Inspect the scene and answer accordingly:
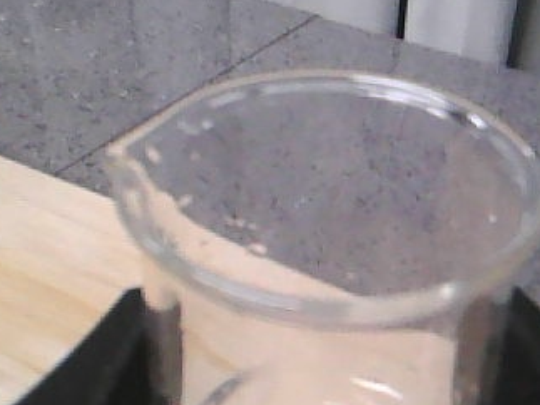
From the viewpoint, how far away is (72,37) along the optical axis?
448 mm

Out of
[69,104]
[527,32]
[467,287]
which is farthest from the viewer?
[527,32]

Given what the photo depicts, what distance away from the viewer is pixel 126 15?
478mm

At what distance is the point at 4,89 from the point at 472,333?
0.345 meters

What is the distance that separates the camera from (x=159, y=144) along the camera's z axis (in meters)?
0.097

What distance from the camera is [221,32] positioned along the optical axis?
18.37 inches

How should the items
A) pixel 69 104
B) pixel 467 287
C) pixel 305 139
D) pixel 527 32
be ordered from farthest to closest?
pixel 527 32, pixel 69 104, pixel 305 139, pixel 467 287

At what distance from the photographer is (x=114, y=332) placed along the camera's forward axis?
0.102m

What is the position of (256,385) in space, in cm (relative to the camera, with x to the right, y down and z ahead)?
(-0.1, 1.9, 8.9)

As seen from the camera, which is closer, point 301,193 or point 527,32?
point 301,193

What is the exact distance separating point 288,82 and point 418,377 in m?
0.040

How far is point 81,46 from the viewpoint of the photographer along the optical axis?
1.445ft

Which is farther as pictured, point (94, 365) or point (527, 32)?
point (527, 32)

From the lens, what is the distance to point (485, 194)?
9.8 cm

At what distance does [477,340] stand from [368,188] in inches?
1.07

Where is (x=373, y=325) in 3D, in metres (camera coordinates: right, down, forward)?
(0.010, 0.012, 0.080)

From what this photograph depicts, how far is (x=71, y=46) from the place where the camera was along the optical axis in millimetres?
440

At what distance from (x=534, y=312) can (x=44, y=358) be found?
0.157 metres

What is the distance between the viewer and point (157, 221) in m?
0.095

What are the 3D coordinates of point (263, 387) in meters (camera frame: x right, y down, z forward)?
(-0.001, 0.019, 0.089)

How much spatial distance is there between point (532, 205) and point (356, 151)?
0.091ft

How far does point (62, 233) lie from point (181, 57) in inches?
7.31
